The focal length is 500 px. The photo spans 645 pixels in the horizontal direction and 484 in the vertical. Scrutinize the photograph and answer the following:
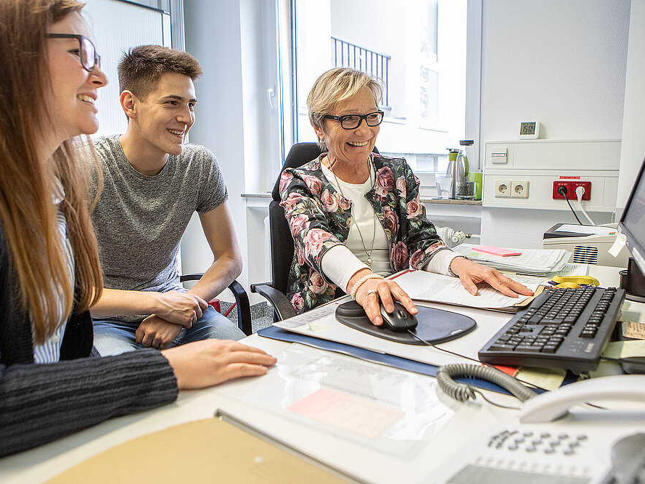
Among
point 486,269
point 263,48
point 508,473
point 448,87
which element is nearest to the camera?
point 508,473

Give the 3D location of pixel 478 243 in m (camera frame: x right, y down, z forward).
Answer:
(0.73, 0.01, 2.35)

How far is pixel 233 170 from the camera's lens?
316 centimetres

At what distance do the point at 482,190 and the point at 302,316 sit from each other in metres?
1.42

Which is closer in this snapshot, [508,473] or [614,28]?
[508,473]

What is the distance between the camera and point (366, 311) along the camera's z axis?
97 centimetres

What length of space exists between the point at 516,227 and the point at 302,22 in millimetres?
1818

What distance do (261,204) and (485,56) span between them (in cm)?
151

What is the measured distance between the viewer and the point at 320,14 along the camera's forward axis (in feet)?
9.91

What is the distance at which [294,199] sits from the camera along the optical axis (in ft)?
4.92

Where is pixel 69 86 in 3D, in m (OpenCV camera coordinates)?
(-0.41, -0.25, 0.82)

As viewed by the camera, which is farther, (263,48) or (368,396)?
(263,48)

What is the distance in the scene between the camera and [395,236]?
64.4 inches

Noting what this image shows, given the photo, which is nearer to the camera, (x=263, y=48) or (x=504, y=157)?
(x=504, y=157)

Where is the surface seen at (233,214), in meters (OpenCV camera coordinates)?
(-0.58, -0.18, 3.24)

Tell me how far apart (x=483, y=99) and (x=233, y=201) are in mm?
1622

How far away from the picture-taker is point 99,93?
2586 mm

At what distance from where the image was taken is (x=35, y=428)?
0.57 meters

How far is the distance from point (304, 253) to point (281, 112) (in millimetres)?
1906

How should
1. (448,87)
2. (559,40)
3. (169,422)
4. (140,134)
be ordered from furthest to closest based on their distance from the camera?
(448,87), (559,40), (140,134), (169,422)

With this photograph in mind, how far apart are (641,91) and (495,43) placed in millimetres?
650

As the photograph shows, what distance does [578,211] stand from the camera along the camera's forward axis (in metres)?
1.97

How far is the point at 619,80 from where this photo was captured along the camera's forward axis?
1888 mm
